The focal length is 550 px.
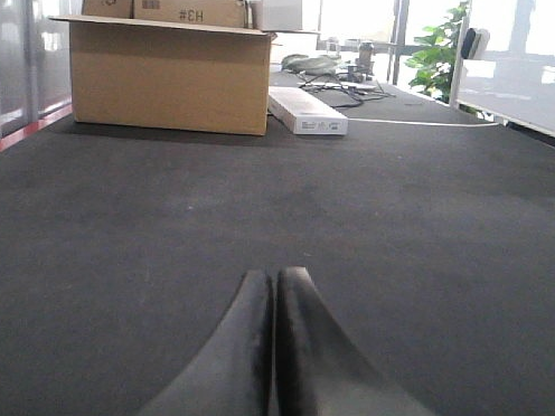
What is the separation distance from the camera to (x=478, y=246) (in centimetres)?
72.5

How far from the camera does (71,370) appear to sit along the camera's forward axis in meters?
0.430

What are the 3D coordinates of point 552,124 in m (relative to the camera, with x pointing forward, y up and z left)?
(1.509, 0.228, -0.748)

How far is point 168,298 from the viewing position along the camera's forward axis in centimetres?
54.2

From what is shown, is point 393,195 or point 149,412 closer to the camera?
point 149,412

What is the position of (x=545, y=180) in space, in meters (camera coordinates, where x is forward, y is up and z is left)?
(1.086, 0.054, -0.521)

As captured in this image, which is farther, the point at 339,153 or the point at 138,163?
the point at 339,153

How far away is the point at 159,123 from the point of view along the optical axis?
1.275 meters

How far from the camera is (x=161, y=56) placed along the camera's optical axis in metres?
1.209

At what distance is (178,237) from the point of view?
2.247ft

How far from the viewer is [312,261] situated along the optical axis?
0.646m

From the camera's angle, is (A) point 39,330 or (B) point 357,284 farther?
(B) point 357,284

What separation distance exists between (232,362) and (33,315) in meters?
0.470

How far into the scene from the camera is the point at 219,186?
0.897m

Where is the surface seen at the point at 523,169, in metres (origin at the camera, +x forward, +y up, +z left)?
(1.169, 0.082, -0.515)

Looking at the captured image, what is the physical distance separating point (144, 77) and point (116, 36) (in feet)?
0.346

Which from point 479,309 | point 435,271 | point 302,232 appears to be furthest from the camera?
point 302,232

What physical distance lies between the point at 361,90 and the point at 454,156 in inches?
47.11

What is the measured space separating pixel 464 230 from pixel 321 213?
7.89 inches

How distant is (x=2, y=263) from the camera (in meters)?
0.588

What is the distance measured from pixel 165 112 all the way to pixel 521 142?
91.9 centimetres

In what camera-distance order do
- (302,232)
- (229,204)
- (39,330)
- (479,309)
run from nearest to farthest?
(39,330), (479,309), (302,232), (229,204)

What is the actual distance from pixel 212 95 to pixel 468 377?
3.072ft
